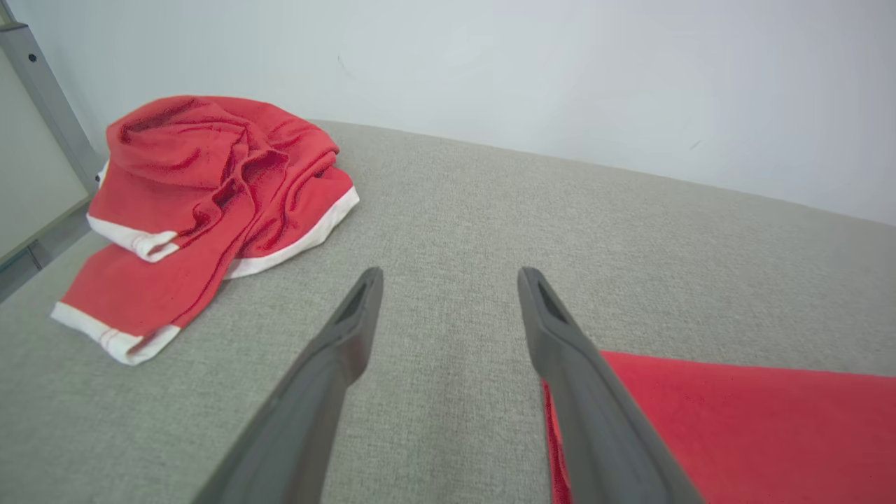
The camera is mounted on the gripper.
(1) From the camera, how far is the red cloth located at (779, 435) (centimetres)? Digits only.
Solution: 15.7
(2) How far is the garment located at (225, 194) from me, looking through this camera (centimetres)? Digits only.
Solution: 22.0
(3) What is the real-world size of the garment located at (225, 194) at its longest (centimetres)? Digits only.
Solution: 18.5
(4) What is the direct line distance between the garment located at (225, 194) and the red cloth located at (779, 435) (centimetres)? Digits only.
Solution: 33.5
